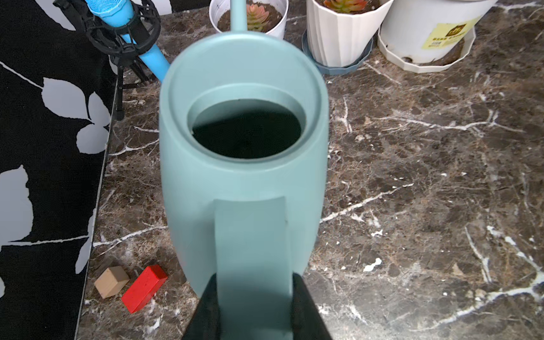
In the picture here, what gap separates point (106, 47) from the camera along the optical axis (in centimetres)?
26.3

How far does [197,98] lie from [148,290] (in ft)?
1.095

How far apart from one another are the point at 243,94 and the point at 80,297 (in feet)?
1.639

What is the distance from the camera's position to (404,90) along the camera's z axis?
40.1cm

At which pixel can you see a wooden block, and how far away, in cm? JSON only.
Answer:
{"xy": [111, 280], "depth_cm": 31.4}

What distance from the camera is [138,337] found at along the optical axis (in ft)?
1.042

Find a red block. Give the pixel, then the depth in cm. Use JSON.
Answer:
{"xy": [143, 289], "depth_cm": 31.1}

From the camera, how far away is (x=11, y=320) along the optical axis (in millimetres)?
281

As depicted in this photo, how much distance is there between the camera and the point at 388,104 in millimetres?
396

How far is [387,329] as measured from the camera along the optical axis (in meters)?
0.304

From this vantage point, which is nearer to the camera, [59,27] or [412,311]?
[412,311]

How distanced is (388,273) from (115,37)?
19.07 inches

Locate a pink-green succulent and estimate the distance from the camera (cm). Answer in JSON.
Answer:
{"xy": [258, 15], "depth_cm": 34.9}

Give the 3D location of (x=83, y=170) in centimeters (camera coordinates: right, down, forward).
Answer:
(-37.6, 0.0, 40.3)

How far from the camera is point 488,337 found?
297 millimetres

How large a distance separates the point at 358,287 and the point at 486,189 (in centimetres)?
23.9

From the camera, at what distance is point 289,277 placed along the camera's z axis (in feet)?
0.207

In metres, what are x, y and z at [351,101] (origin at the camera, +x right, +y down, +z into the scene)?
(0.146, -0.121, 0.403)

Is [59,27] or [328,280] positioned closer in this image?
[328,280]

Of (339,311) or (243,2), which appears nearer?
(243,2)
